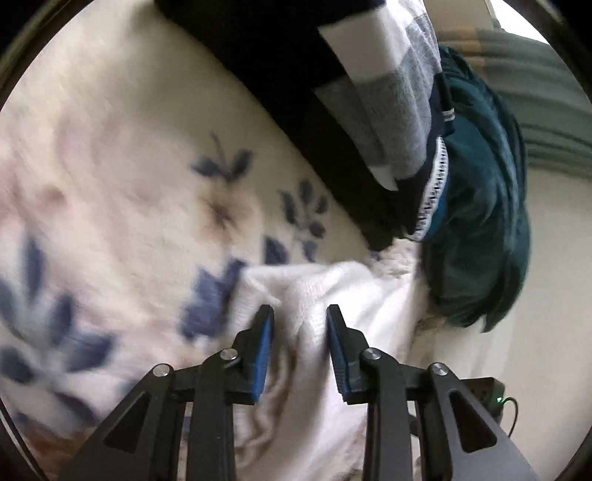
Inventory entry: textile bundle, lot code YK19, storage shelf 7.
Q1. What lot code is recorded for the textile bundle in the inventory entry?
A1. The recorded lot code is YK19.

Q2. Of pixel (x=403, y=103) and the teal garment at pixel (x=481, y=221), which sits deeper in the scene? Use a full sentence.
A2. From the camera's viewpoint, the farther of pixel (x=403, y=103) and the teal garment at pixel (x=481, y=221) is the teal garment at pixel (x=481, y=221).

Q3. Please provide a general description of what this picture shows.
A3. The picture shows a two-fingered black gripper at a bunched piece of white cloth on a floral-patterned fabric surface, with checked and dark teal fabrics lying nearby.

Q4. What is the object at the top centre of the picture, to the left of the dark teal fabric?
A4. It is a piece of black, grey and white fabric with a bold checked pattern.

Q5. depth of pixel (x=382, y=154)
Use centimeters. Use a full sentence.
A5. The camera's distance to pixel (x=382, y=154) comes out to 14.4cm.

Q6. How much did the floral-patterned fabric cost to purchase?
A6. The price of the floral-patterned fabric cannot be determined from the photo.

